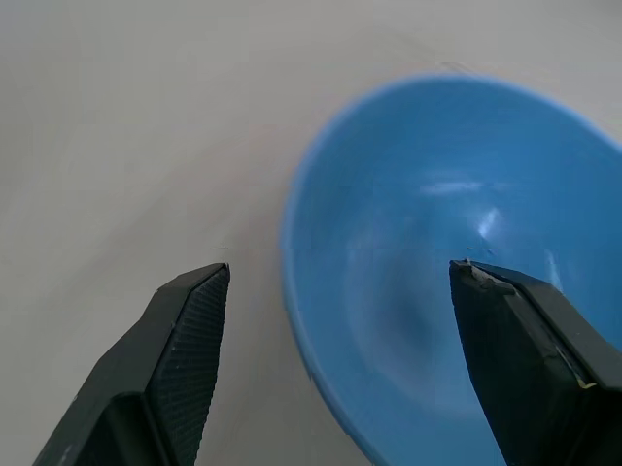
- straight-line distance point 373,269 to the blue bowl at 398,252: 1.3 cm.
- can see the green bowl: False.
